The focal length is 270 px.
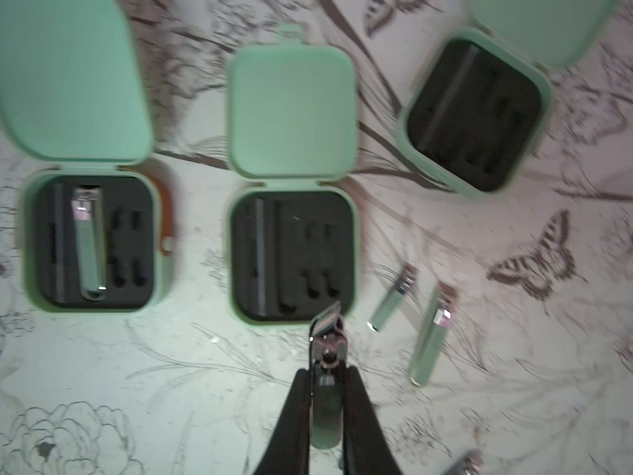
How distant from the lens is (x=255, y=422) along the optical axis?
0.240 metres

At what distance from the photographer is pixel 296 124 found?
22.4 cm

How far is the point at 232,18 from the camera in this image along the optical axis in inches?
8.75

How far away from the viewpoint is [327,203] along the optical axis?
21.6 cm

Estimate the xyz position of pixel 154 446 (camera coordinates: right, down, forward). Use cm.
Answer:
(-14.1, 17.0, 24.1)

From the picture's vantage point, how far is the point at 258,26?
0.222 metres

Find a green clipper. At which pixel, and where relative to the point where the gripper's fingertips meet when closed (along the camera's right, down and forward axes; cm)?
[326,419], offset (-0.1, 0.6, -0.9)

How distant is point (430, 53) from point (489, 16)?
0.048 meters

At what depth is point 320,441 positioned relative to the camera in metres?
0.090

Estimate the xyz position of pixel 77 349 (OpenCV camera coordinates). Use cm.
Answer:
(-20.4, 8.9, 23.7)

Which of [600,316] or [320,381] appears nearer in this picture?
[320,381]

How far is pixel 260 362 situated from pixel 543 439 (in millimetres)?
267

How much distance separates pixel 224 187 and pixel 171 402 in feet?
0.592

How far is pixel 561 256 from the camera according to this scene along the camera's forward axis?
232 millimetres

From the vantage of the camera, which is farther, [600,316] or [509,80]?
[600,316]

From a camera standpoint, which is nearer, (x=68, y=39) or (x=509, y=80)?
(x=68, y=39)

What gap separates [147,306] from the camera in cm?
21.7

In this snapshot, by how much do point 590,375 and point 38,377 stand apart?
1.605 feet
